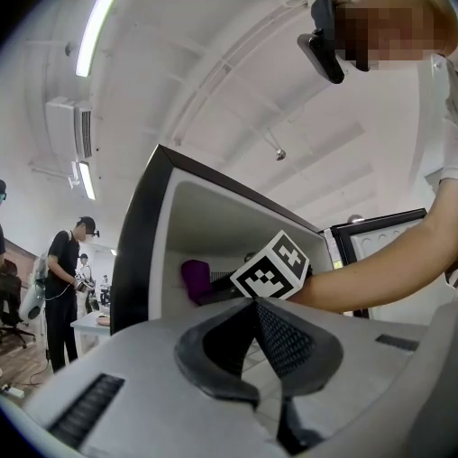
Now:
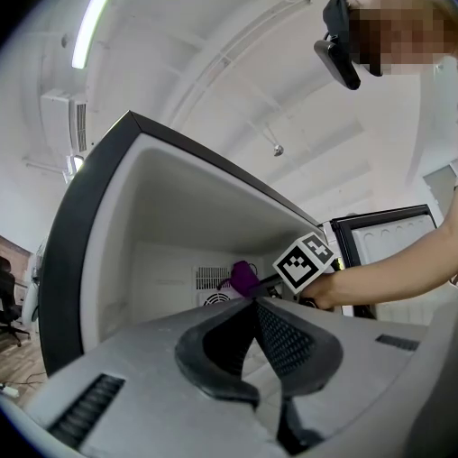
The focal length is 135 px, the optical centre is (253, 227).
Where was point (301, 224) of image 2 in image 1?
[302, 232]
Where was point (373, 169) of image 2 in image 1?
[375, 171]
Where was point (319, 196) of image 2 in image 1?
[322, 198]
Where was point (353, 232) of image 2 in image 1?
[352, 237]
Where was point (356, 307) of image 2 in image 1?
[355, 307]
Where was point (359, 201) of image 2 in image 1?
[362, 202]
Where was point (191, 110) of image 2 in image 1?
[194, 117]
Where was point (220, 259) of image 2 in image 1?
[229, 264]
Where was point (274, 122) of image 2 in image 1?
[275, 126]
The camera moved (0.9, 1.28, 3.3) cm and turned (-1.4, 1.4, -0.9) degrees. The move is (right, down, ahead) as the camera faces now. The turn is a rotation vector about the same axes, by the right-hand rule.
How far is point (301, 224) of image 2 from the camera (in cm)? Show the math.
In image 1: (302, 232)
Lens distortion: small
Without the rotation = (302, 232) rotated by (1.4, -1.4, 0.9) degrees = (298, 229)
Disparity in y = 229 - 224 = 5 px, too small to triangulate
Depth by eye ~ 24.7 cm
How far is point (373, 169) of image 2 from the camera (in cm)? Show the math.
In image 1: (375, 171)
Lens distortion: too large to triangulate
Depth by eye ~ 305.3 cm
